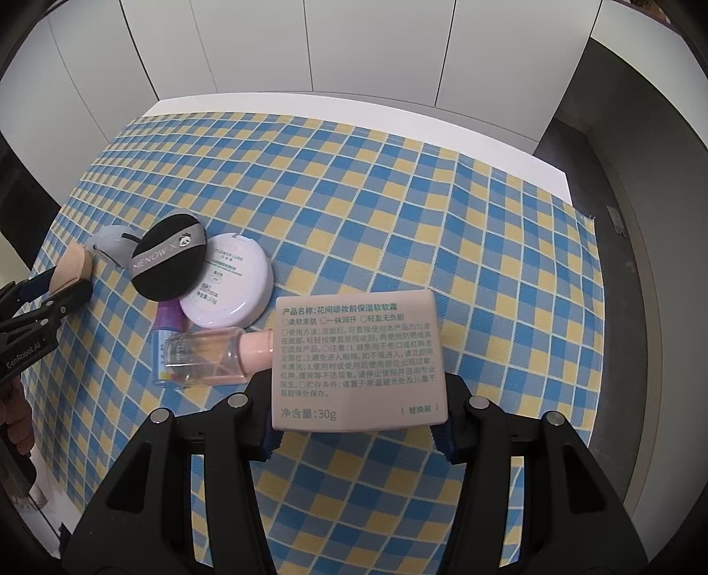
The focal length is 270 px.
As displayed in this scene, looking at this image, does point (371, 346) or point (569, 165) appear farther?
point (569, 165)

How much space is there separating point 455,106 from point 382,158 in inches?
34.56

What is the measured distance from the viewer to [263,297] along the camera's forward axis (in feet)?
0.43

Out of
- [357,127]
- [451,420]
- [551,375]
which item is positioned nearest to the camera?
[451,420]

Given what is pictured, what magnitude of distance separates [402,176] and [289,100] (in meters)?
0.15

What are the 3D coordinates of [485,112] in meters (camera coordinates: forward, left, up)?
(0.773, -0.474, 0.601)

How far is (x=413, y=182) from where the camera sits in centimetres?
17.7

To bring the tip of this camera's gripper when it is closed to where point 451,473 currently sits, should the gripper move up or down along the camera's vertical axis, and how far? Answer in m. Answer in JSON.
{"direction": "down", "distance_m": 0.061}

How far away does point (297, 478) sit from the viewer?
0.10m

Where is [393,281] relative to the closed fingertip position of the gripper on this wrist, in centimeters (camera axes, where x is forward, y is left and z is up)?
(1.8, -2.0, 3.5)

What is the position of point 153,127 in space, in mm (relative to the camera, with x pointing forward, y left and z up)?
(231, 251, 188)

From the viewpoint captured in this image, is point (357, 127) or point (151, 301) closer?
point (151, 301)

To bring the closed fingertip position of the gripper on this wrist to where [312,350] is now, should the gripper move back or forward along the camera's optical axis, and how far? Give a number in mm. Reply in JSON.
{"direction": "back", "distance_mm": 52}

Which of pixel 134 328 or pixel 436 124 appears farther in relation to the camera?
pixel 436 124

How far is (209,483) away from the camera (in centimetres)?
4.2

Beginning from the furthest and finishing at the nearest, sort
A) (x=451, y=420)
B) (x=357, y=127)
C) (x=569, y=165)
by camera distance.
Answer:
(x=569, y=165) > (x=357, y=127) > (x=451, y=420)

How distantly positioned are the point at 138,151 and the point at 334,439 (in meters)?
0.34

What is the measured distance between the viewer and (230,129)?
20.9 cm

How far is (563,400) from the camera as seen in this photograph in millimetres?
116

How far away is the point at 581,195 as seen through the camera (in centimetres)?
79.2

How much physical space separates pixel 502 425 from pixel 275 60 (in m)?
1.15

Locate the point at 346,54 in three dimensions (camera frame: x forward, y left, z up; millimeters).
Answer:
(700, 30, 764)

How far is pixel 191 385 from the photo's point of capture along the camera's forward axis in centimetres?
11.9

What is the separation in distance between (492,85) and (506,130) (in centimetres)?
20.2

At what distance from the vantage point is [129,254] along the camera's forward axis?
13.4 centimetres

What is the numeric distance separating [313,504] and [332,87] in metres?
1.11

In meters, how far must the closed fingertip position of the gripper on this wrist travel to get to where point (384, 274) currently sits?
0.05
